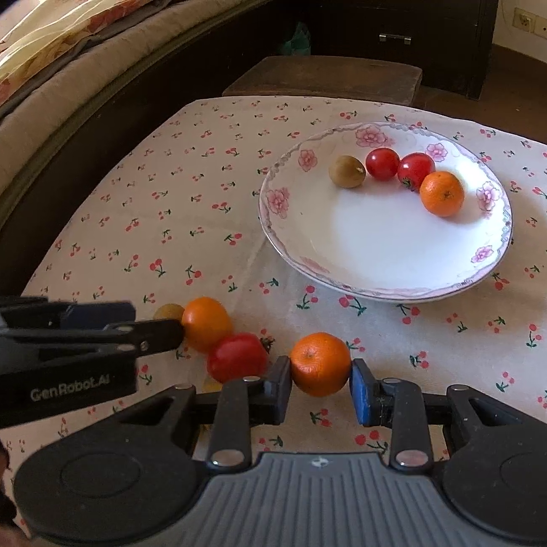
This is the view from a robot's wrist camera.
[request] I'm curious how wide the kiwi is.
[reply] 0.030 meters
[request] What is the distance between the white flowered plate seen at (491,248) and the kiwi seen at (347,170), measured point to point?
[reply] 0.125 meters
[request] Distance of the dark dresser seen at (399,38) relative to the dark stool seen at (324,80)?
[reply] 0.560 meters
